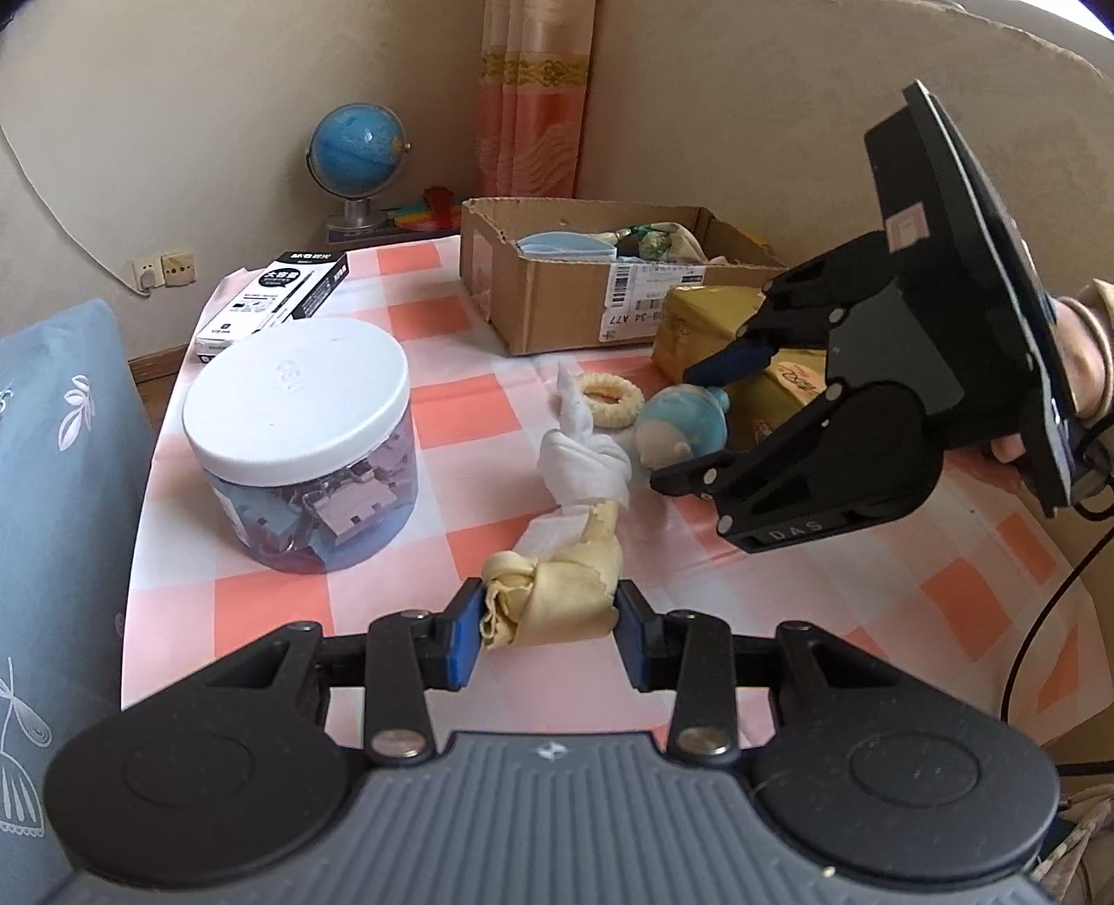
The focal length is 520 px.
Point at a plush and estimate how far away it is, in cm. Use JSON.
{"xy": [678, 429], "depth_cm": 24.0}
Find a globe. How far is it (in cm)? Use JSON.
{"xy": [354, 163], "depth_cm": 85.8}
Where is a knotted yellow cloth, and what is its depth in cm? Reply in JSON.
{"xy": [551, 591], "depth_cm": 13.4}
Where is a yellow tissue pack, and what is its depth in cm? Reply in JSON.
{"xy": [702, 324], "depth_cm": 28.2}
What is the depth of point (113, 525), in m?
0.563
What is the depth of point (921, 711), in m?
0.056
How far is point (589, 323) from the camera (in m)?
0.326
